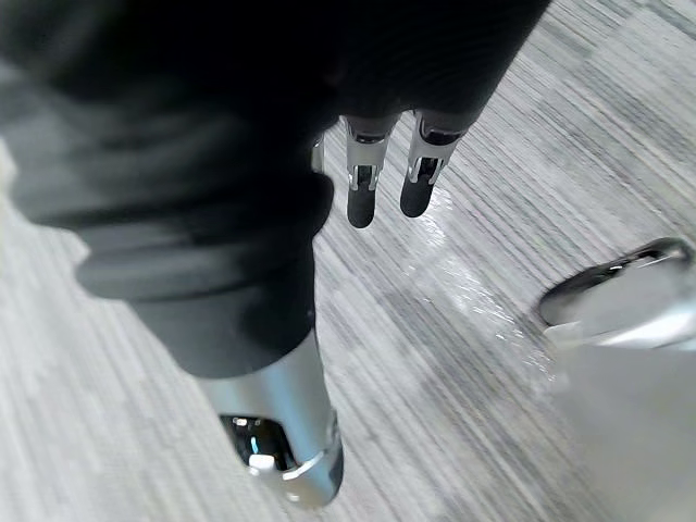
- 3D distance between the surface at (524, 143) and the surface at (338, 232): 34 centimetres
- the surface at (527, 171) camera distance: 52 centimetres
- farther from lens, the surface at (399, 434) or the surface at (271, 290): the surface at (399, 434)
- the surface at (338, 232) depth: 62 centimetres
- lens-to-surface at (524, 143) distance: 53 centimetres
